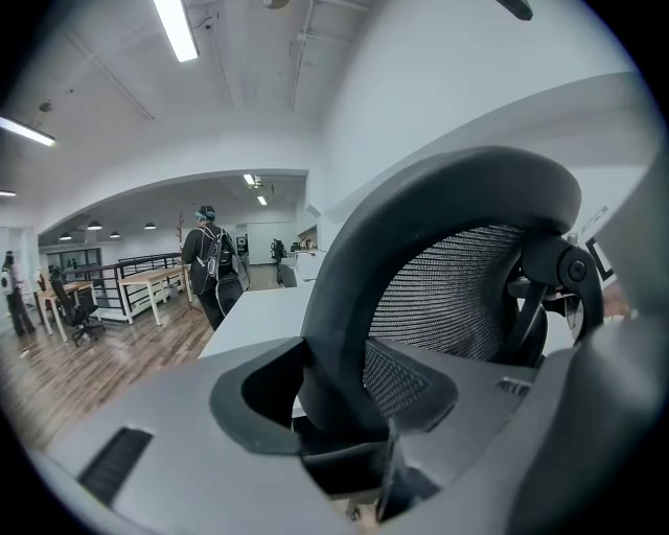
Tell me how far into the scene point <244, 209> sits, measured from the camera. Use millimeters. about 4346 millimeters
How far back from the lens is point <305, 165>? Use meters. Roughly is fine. about 1.96 meters
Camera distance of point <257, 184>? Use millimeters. about 3938 millimeters
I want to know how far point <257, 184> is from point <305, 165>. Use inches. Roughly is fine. about 111 inches
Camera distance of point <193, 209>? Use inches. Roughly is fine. about 149 inches
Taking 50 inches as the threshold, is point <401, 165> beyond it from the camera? nope
